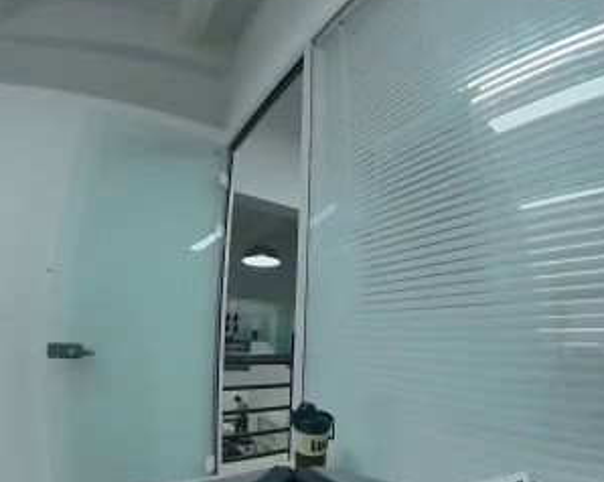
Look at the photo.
camera range to point (61, 408):
1.12 metres
direct distance point (272, 75)–point (61, 408):
2.01 metres
point (159, 470) z distance from camera:
1.26 metres
which farther point (416, 195) or point (272, 75):
Point (272, 75)
